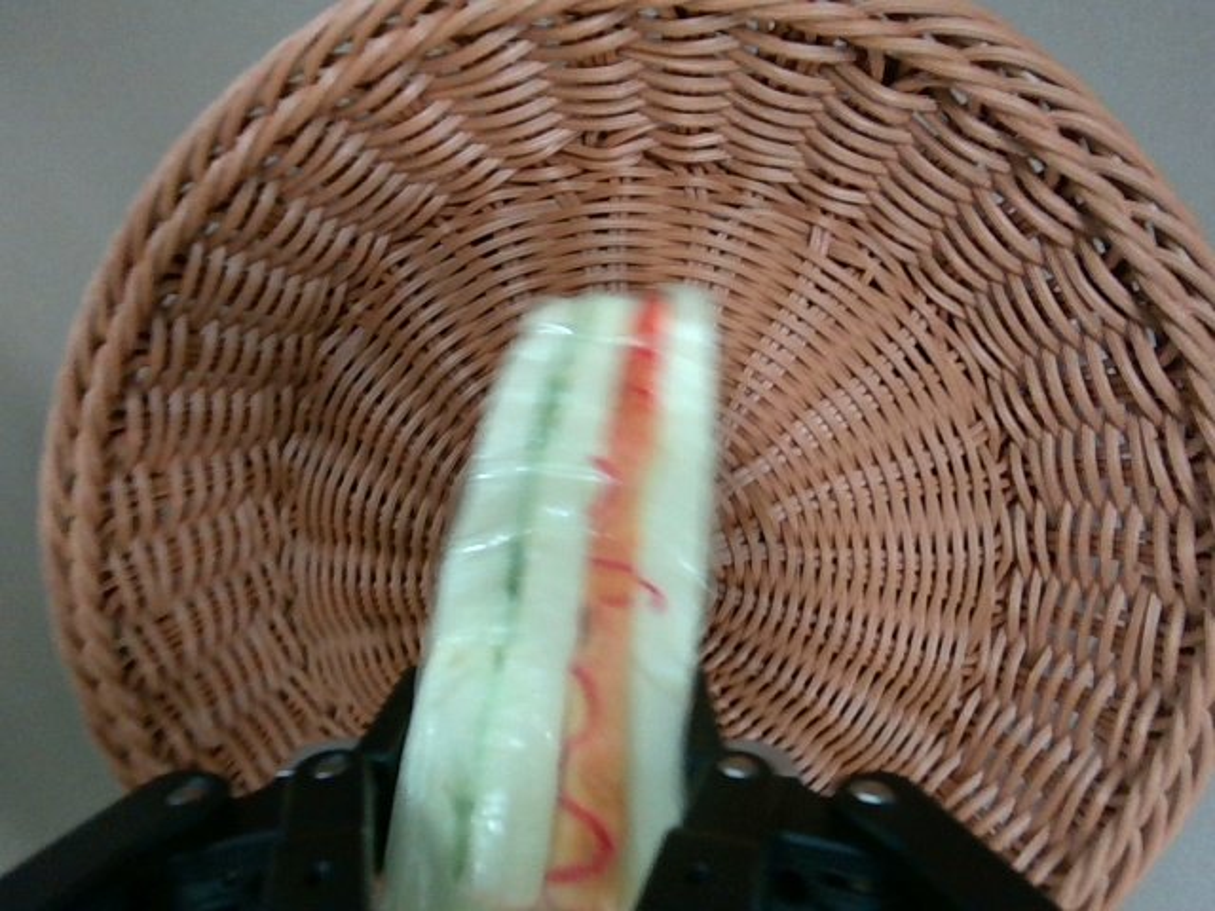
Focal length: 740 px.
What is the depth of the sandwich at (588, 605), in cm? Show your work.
Real size ≈ 5.1 cm
Opposite edges: (438, 585), (703, 621)
Size in the image = sqrt((703 - 438)^2 + (621 - 585)^2) = 267 px
Distance from the camera = focal length * real size / size in the image = 740 * 5.1 / 267 = 14.1 cm
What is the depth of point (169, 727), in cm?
19.9
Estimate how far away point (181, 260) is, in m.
0.174
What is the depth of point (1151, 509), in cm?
18.4
